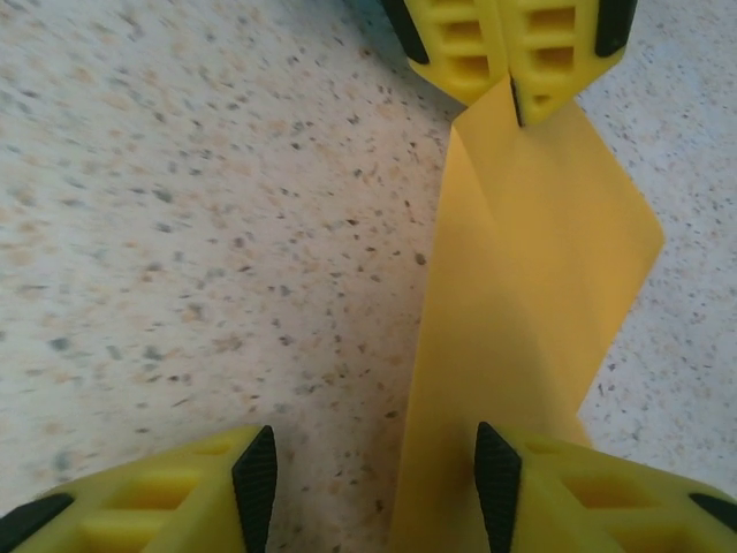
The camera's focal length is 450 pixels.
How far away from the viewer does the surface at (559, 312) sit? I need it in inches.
5.7

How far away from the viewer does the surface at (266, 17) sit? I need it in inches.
5.1

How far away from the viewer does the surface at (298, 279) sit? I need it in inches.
4.6

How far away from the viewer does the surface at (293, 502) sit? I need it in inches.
4.1

